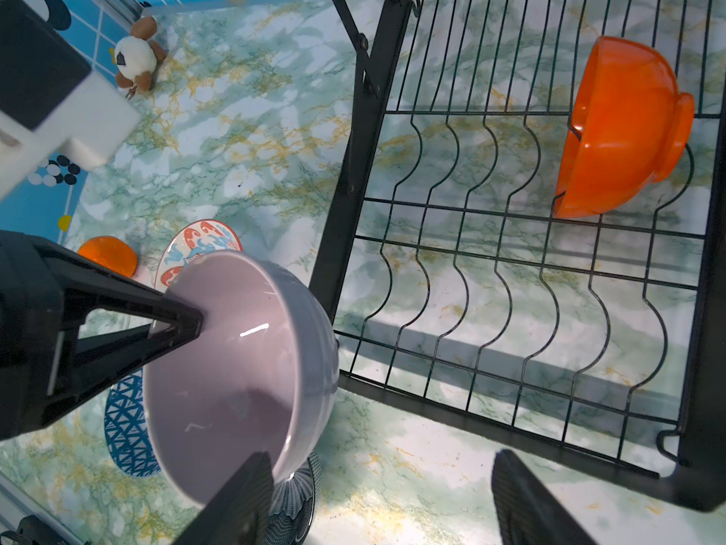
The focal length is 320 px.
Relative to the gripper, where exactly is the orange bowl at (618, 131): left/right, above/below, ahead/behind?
Right: 14.1 centimeters, up: 7.8 centimeters, forward: 14.5 centimeters.

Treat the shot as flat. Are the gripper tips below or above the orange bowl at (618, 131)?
Below.

